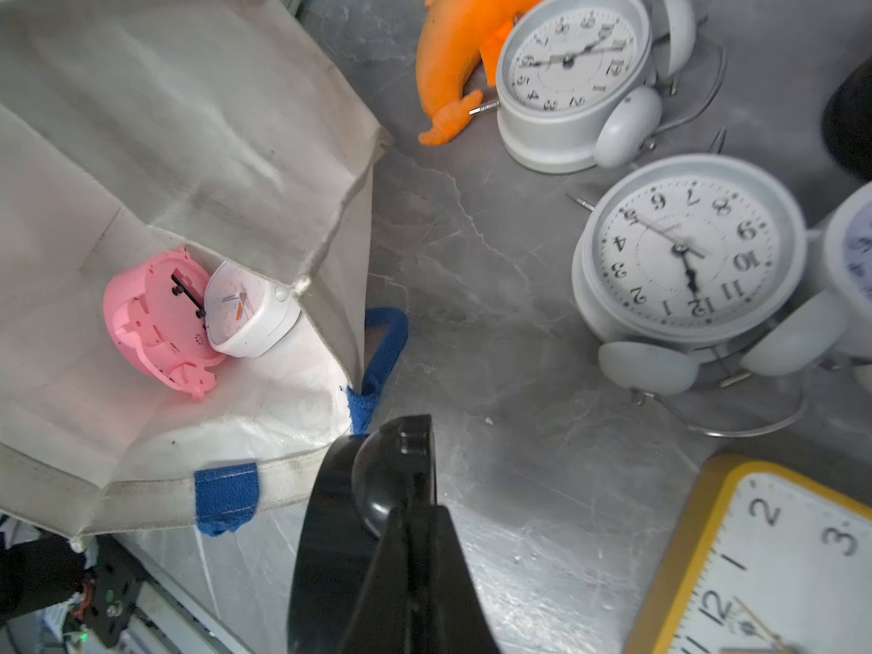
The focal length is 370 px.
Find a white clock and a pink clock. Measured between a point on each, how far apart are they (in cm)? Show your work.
White clock: pixel (248, 317), depth ≈ 32.3 cm
Pink clock: pixel (158, 322), depth ≈ 30.0 cm
Gap across the image ≈ 6.5 cm
Depth gap = 32.3 - 30.0 = 2.3 cm
Straight-line distance = √(gap across the image² + depth gap²) = √(6.5² + 2.3²) = 6.9 cm
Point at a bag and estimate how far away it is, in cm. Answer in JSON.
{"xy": [95, 143], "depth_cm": 14.0}
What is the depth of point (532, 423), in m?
0.262
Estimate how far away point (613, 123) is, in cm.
24.4
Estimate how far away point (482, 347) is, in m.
0.291
